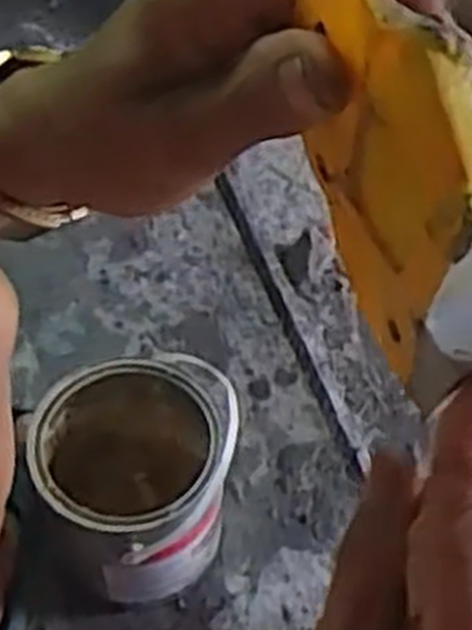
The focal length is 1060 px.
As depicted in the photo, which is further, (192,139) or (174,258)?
(174,258)

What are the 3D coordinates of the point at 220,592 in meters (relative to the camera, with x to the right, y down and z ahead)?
(-0.015, 0.274, 1.036)

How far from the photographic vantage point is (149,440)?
3.548ft

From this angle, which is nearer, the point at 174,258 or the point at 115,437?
the point at 115,437

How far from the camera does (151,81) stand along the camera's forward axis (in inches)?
10.08

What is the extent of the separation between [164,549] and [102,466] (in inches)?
8.12

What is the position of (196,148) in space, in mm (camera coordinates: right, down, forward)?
(-9, -39, 254)

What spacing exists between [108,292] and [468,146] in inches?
40.89

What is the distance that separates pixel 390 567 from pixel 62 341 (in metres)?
0.956

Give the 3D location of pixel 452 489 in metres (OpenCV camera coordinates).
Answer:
(0.051, 0.041, 0.244)

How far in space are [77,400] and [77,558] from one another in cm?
17.1

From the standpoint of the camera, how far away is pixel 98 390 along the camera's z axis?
96.1 centimetres

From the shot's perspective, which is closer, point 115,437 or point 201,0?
point 201,0

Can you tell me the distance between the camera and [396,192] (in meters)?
0.234

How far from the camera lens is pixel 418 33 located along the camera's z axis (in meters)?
0.201

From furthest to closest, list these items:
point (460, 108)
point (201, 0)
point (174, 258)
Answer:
1. point (174, 258)
2. point (201, 0)
3. point (460, 108)

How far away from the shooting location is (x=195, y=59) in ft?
0.820

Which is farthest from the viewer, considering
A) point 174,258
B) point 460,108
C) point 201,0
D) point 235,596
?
point 174,258

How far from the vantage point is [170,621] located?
102.0cm

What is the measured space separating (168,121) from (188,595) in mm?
848

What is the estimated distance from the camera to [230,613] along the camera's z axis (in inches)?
40.37

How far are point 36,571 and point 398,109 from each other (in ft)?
2.885

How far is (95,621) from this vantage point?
3.340ft
